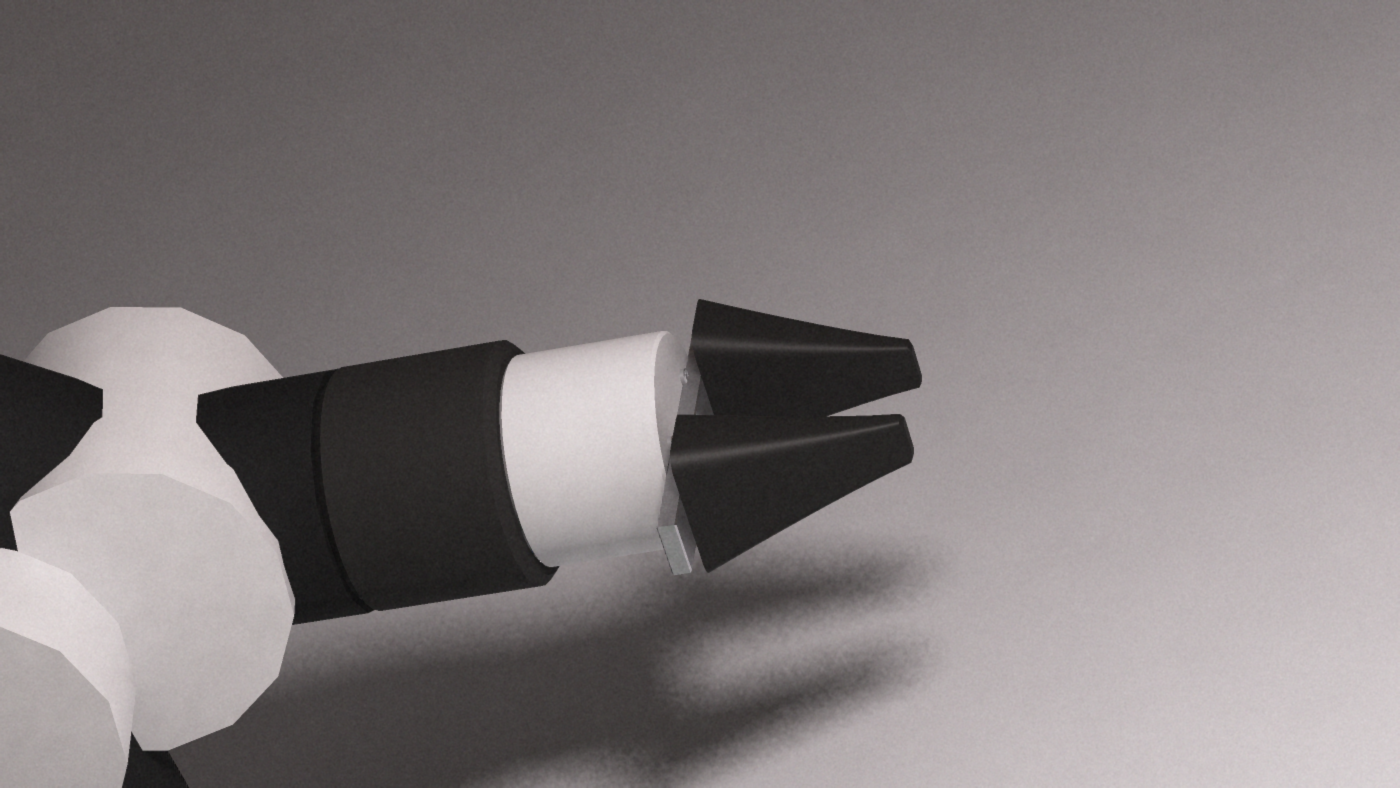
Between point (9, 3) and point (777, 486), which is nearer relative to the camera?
point (777, 486)

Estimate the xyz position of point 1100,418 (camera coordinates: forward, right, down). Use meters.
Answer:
(1.527, 0.134, 0.008)

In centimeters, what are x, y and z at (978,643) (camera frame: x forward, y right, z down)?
(144.2, 8.8, 7.9)

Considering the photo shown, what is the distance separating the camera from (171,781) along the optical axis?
1.379 meters

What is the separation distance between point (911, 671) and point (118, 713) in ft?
0.876

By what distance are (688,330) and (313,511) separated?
0.385 meters

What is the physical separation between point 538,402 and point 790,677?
0.597ft

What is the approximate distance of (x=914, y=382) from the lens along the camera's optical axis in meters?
1.349

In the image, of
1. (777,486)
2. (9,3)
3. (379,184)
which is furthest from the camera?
(9,3)

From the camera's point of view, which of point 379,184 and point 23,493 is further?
point 379,184

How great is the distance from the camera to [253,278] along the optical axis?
1.902 meters

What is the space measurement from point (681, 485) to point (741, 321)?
72 mm

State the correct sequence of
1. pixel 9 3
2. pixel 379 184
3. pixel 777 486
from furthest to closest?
1. pixel 9 3
2. pixel 379 184
3. pixel 777 486

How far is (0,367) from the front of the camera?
4.399 feet

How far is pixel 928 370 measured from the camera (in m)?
1.603

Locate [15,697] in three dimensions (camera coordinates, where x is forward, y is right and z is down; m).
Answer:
(1.305, -0.196, 0.087)

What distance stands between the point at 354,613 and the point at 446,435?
72mm

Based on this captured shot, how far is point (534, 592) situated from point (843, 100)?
12.48 inches

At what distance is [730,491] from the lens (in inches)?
51.63

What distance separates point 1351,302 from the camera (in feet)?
5.000

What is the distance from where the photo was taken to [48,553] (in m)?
1.333

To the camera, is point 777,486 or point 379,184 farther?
point 379,184

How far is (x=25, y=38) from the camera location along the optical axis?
225.3 centimetres
